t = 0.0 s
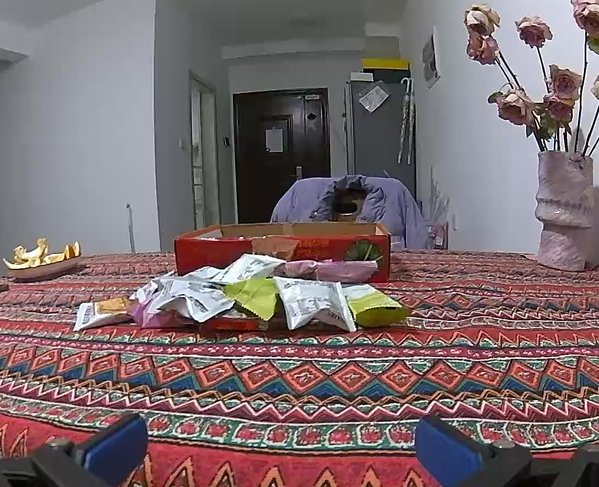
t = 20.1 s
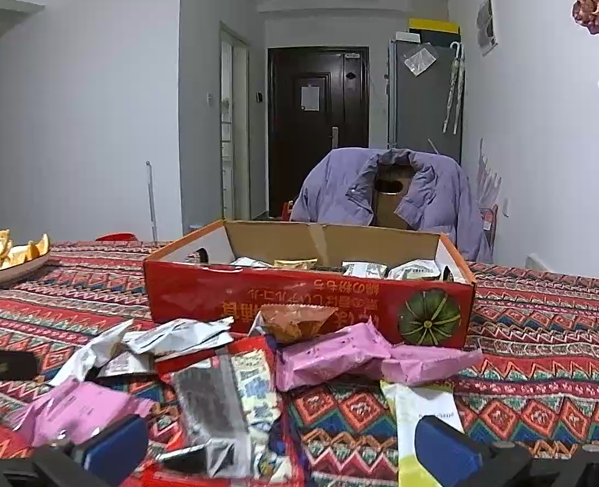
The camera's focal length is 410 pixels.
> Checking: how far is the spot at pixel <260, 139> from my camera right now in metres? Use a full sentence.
The spot at pixel <260, 139> has a depth from the camera of 4.667m.
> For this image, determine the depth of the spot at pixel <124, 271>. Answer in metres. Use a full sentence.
The range from the camera to the spot at pixel <124, 271> is 0.588m.
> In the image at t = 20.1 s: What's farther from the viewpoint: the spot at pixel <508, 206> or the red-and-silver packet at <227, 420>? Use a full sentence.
Of the spot at pixel <508, 206> and the red-and-silver packet at <227, 420>, the more distant from the viewpoint is the spot at pixel <508, 206>.
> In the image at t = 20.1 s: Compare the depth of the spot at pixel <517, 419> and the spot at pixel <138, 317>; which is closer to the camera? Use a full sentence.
Between the spot at pixel <517, 419> and the spot at pixel <138, 317>, the one closer to the camera is the spot at pixel <517, 419>.
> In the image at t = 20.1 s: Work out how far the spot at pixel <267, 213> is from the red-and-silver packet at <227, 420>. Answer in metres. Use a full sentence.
The direct distance between the spot at pixel <267, 213> and the red-and-silver packet at <227, 420> works out to 4.836m.
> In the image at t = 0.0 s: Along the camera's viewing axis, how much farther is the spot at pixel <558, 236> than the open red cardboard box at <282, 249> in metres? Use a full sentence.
The distance from the camera to the spot at pixel <558, 236> minus the distance to the open red cardboard box at <282, 249> comes out to 0.152m.
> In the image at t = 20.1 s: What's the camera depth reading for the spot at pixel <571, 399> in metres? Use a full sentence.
Along the camera's viewing axis, the spot at pixel <571, 399> is 0.272m out.
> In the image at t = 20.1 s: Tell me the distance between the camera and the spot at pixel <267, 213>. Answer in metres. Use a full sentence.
The spot at pixel <267, 213> has a depth from the camera of 5.022m.
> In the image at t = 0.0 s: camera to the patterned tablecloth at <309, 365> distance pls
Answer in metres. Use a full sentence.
In camera coordinates, the patterned tablecloth at <309, 365> has a depth of 0.315m.
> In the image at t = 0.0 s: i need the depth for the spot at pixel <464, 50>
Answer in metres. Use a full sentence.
The depth of the spot at pixel <464, 50> is 1.685m.
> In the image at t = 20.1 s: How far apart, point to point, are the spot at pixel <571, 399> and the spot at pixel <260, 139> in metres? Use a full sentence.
A string stretched from the spot at pixel <571, 399> to the spot at pixel <260, 139> would measure 4.641m.
